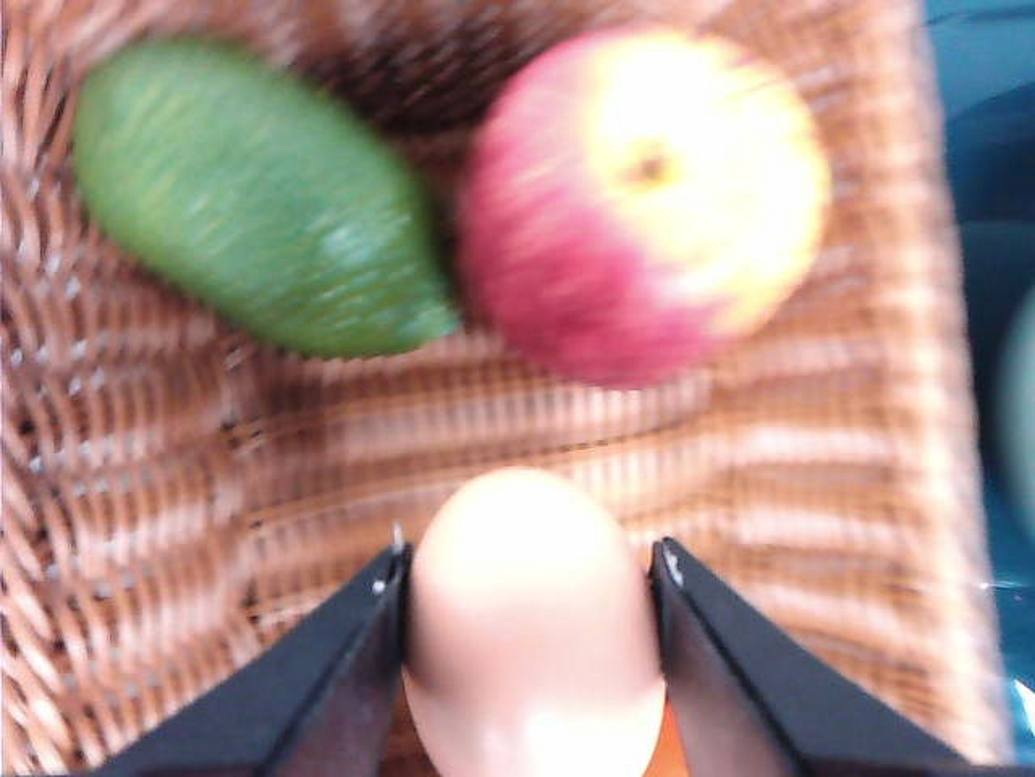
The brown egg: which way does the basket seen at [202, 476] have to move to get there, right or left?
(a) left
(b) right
b
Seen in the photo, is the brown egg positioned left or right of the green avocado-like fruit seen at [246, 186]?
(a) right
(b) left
a
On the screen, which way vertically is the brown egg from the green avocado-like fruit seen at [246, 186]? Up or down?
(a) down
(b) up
a
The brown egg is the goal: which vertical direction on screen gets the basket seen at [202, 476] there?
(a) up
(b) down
b
